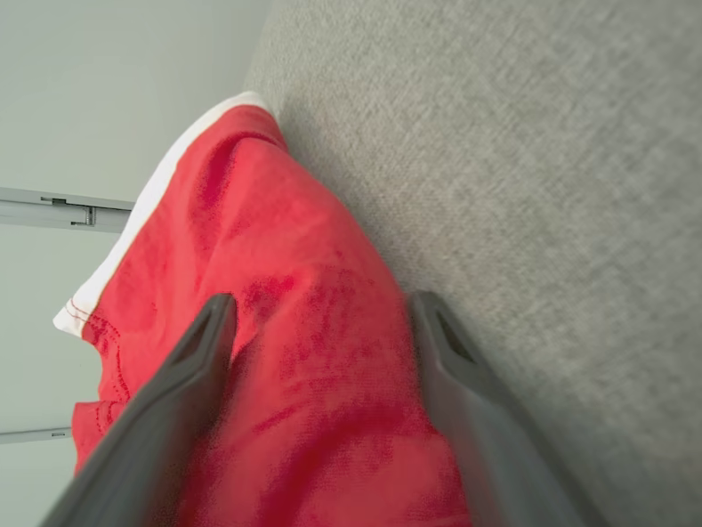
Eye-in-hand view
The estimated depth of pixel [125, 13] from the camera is 449 mm.
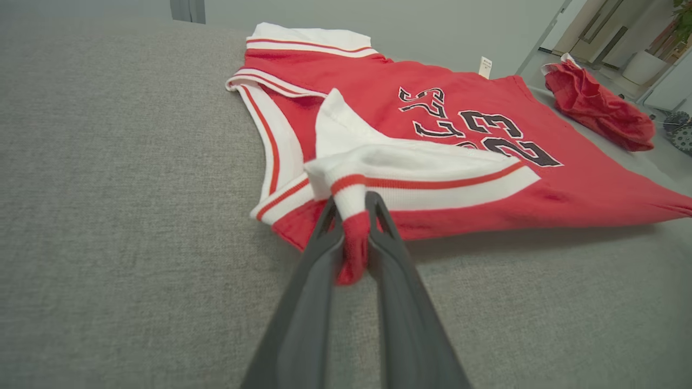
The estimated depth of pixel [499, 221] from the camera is 163 mm.
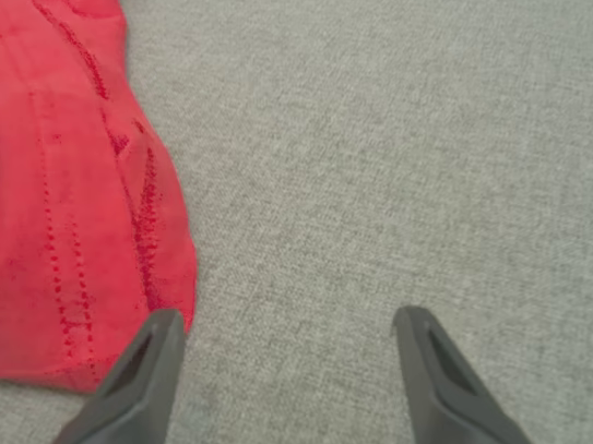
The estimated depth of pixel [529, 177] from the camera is 152 mm.
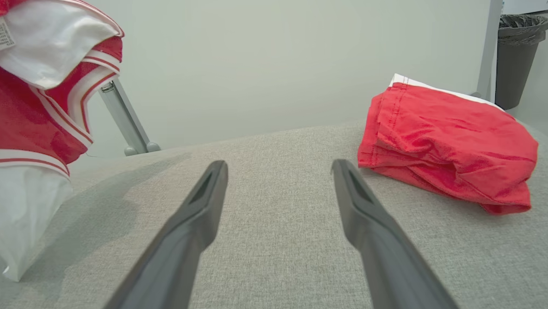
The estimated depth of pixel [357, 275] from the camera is 198 mm.
